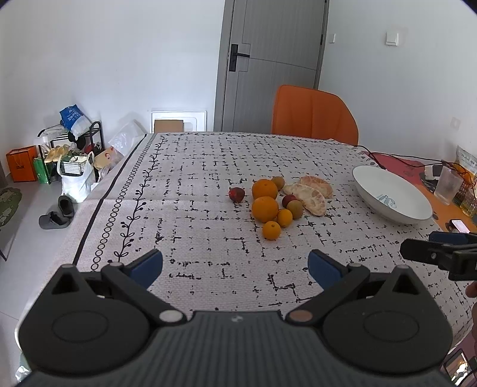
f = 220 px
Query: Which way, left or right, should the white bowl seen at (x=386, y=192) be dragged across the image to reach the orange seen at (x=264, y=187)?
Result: left
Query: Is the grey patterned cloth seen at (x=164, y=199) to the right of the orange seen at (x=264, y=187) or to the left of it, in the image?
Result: left
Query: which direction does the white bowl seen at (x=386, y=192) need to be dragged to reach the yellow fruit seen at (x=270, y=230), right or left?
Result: left
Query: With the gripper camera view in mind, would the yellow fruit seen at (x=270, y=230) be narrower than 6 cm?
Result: Yes
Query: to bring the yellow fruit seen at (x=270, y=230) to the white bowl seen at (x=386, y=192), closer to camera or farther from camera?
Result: farther
